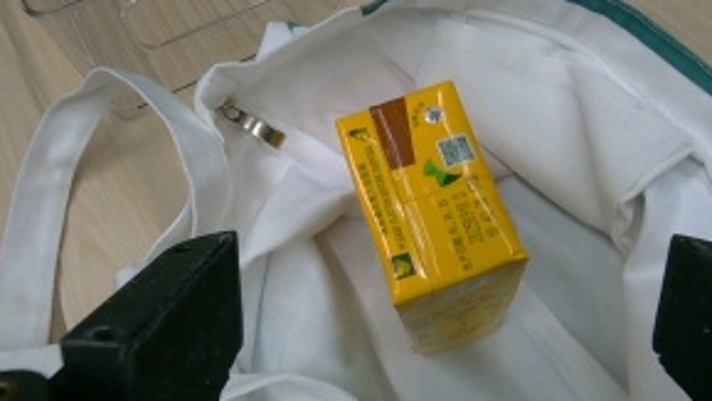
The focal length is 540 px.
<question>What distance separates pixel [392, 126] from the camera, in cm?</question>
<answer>16.7 cm</answer>
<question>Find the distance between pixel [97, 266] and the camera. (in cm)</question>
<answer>27.4 cm</answer>
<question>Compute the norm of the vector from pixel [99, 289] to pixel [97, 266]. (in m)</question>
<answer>0.012 m</answer>
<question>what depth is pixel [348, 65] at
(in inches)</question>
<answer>11.5 in</answer>
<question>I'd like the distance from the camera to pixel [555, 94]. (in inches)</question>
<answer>10.0 in</answer>
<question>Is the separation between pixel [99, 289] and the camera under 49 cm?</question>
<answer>yes</answer>
